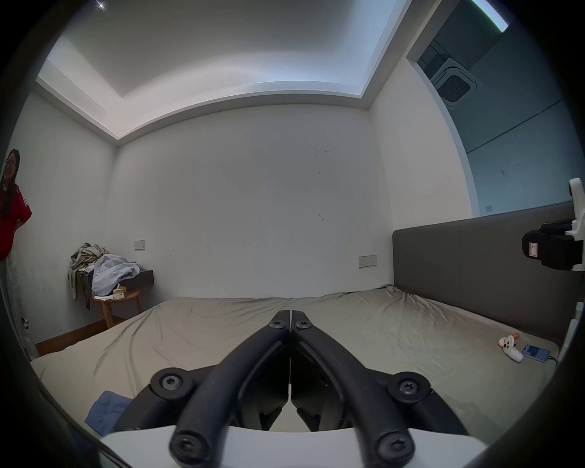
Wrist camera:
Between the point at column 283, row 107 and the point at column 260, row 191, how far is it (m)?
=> Estimated: 0.954 metres.
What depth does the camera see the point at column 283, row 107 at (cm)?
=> Roughly 144.5 centimetres from the viewpoint.
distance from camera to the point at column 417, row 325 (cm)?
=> Approximately 62.7 centimetres.
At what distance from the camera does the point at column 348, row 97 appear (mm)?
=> 1342 millimetres.
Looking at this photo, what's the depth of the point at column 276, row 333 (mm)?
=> Estimated at 79 millimetres.
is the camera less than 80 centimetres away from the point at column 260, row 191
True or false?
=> False
